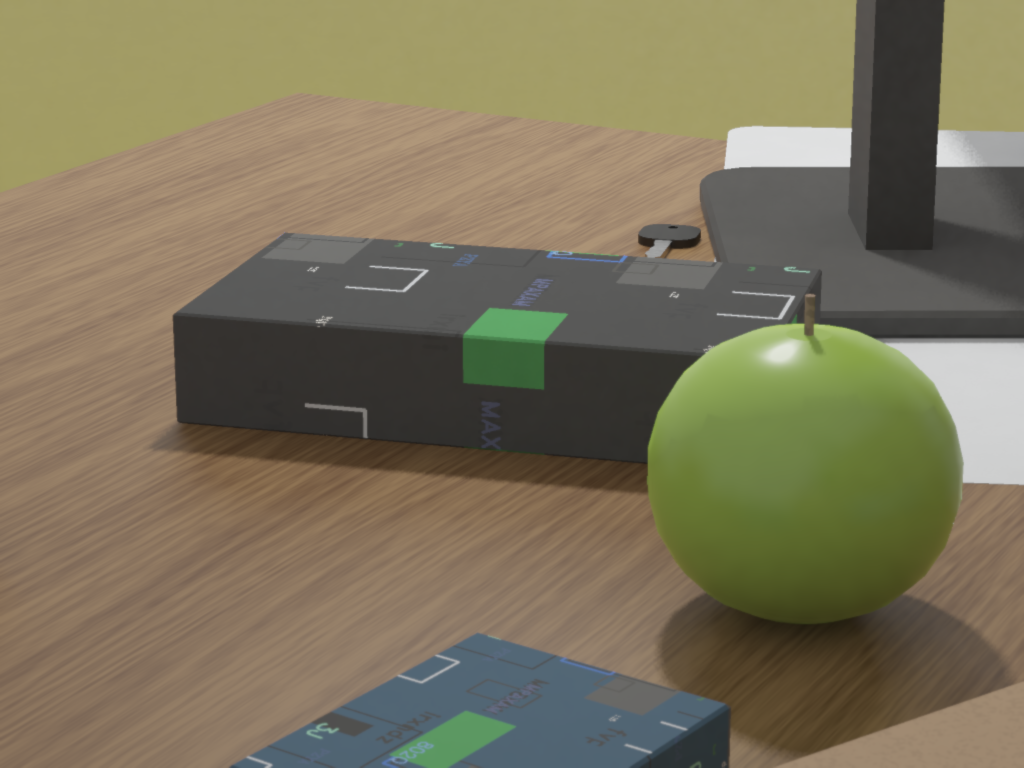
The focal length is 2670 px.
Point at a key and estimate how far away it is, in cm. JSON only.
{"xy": [668, 238], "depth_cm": 103.9}
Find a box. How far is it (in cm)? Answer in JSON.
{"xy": [464, 342], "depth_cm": 80.4}
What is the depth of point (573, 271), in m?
0.871
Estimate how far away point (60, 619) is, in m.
0.689
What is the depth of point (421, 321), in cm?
81.7
